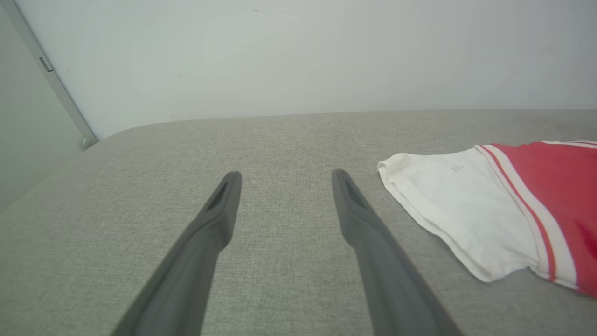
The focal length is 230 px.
Please give distance of the garment at pixel (470, 200) from pixel (312, 149). Measure in millimetres. Answer in JSON.
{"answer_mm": 169}
What distance separates the garment at pixel (470, 200) from the camera? Measure in millimetres. Answer in JSON.
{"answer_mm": 197}
Can you tell me whether the pale wall at pixel (299, 56) or pixel (170, 259) is closer to the camera? Answer in JSON.
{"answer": "pixel (170, 259)"}
How far away does the metal strip at pixel (52, 79) sit from the point where this was shot? Measure in millimetres. Answer in JSON.
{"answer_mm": 557}
camera distance: pixel (312, 149) less than pixel (236, 17)? Answer in JSON.
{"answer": true}
